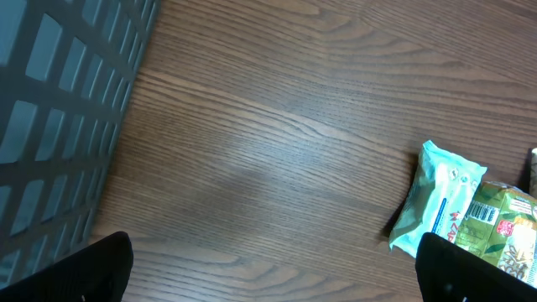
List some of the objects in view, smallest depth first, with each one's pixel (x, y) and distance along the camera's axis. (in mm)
gray plastic basket: [69, 68], 133 mm
light blue plastic packet: [445, 184], 284 mm
green juice box: [498, 226], 290 mm

